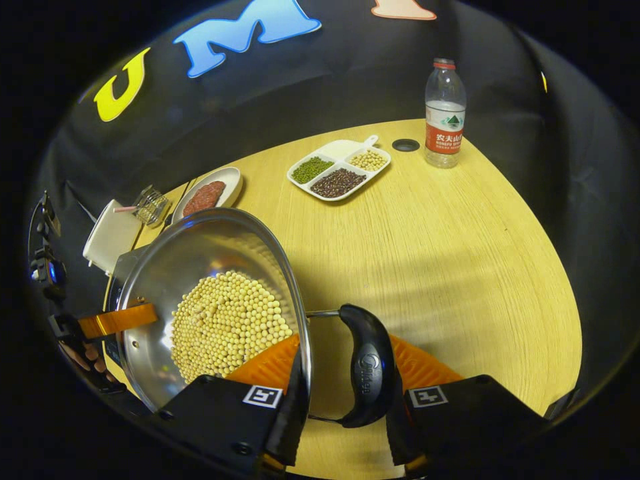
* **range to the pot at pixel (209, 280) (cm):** 23
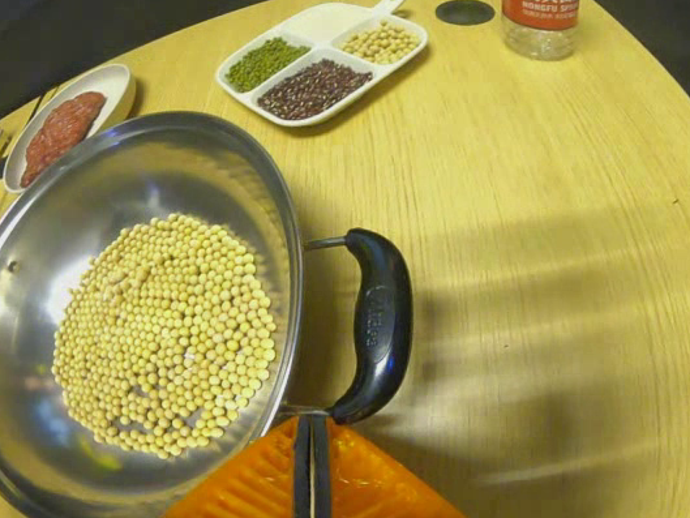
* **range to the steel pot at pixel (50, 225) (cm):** 26
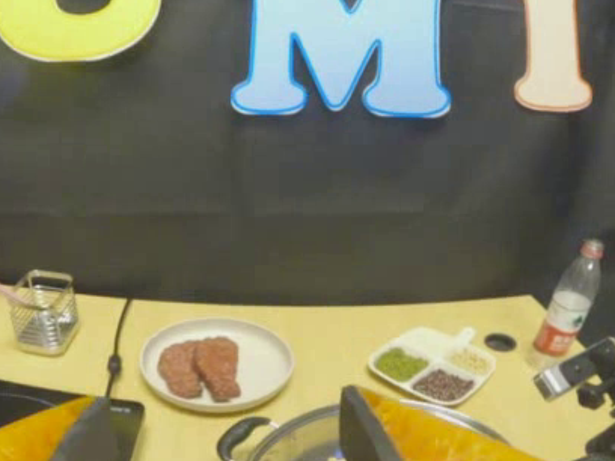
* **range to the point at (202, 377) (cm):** 62
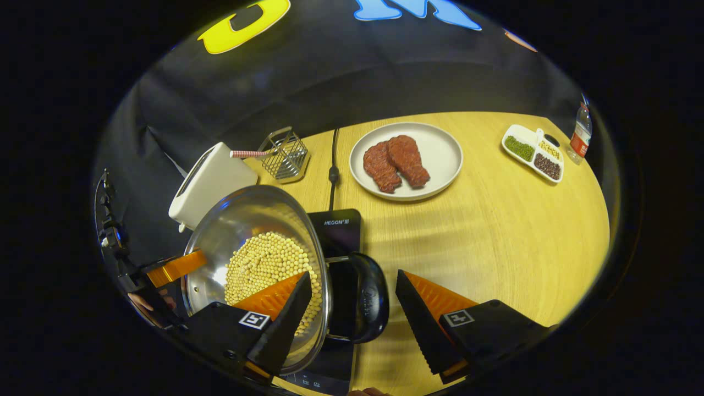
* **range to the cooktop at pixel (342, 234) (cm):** 21
